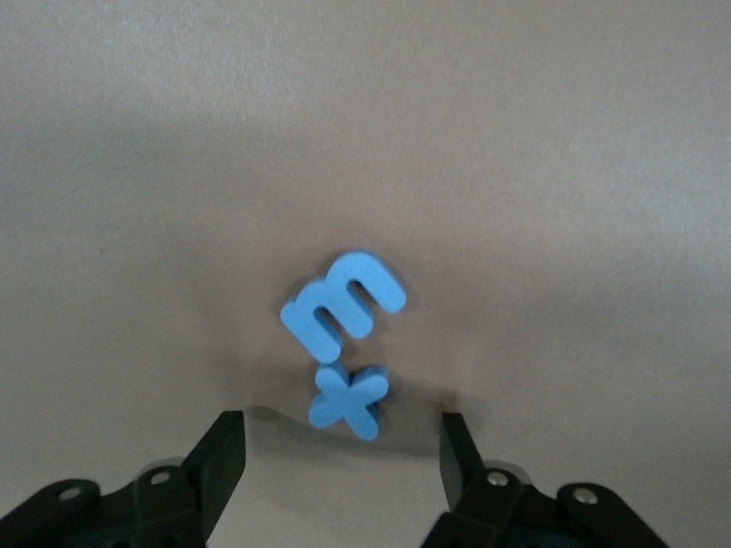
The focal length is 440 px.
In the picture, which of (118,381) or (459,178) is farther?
(118,381)

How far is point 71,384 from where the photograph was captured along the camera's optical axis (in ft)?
0.52

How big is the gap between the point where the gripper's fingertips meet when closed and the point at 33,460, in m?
0.12

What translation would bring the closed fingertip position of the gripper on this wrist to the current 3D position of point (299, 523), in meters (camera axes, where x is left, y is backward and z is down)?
(0.016, -0.002, 0.030)

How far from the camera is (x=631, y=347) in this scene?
0.14m

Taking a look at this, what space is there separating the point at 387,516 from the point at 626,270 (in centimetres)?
11.9

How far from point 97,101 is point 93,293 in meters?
0.06

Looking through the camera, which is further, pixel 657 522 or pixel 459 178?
pixel 657 522

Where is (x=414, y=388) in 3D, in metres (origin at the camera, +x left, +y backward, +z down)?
(-0.015, -0.150, 0.037)

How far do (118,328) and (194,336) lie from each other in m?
0.03

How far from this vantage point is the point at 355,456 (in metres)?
0.16

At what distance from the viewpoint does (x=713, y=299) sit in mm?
136

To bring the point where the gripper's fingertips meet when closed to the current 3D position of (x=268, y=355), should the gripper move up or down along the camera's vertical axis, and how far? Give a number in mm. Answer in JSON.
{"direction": "up", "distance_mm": 36}

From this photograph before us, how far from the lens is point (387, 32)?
0.13 m

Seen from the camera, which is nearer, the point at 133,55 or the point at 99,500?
the point at 99,500

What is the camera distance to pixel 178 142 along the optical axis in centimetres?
13.7

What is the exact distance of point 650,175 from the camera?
13.0 centimetres

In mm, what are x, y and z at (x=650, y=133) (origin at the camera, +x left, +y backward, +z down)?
(-81, -127, -42)

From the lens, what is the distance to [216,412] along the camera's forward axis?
0.16 meters

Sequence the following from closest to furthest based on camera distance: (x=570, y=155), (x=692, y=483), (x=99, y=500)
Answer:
(x=99, y=500)
(x=570, y=155)
(x=692, y=483)

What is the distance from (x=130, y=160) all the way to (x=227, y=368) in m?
0.07

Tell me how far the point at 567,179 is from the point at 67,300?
16.9 cm

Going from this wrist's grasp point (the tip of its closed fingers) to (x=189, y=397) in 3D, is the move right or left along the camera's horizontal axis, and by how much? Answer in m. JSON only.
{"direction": "left", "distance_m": 0.054}

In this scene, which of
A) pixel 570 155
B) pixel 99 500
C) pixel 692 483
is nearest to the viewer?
pixel 99 500

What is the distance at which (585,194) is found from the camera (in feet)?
0.43

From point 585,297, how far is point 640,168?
0.136ft

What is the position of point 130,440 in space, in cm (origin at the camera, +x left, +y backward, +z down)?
(8.8, -16.3, 6.0)
